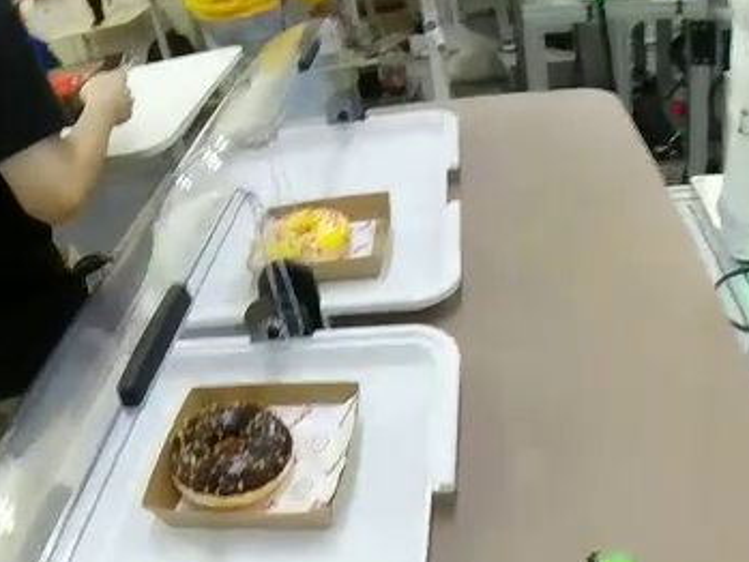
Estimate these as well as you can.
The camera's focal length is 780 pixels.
Question: Would you mind estimating how wide the chocolate donut at pixel x=232, y=451 is, in centimetres? Number only.
Answer: 9

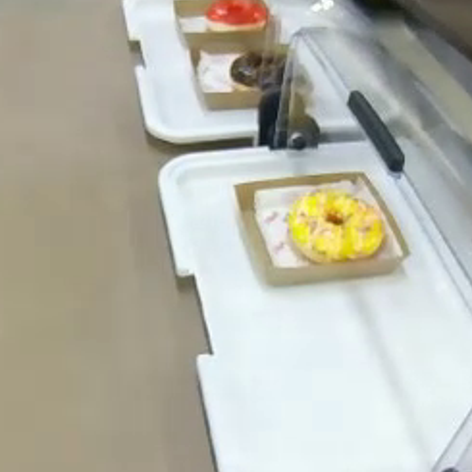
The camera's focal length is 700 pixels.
Question: Would you mind estimating how wide the yellow donut at pixel x=336, y=226 is, in centimetres? Number only.
Answer: 9

